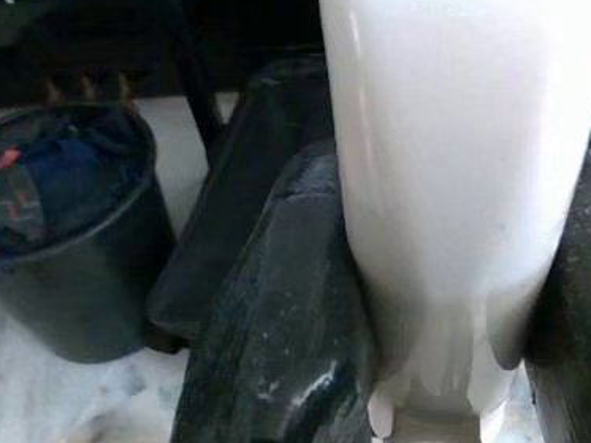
How much distance separates the camera from the spot at pixel (86,429)? Give it in cm. Roughly is fine. -> 90
Say which is more distant from the camera: the spot at pixel (121,228) or the spot at pixel (103,388). -> spot at pixel (103,388)
Estimate, in the real 3D scene, the distance from the spot at pixel (86,429) to the spot at pixel (121,228). Give it in cm. Roughly is fine. -> 30
What's the camera's distance to the spot at pixel (390,352)? Give it in cm. Roughly is fine. -> 7
Could you estimate how far the spot at pixel (27,177) is from the camera? Give it in cm. Roughly is fine. -> 82
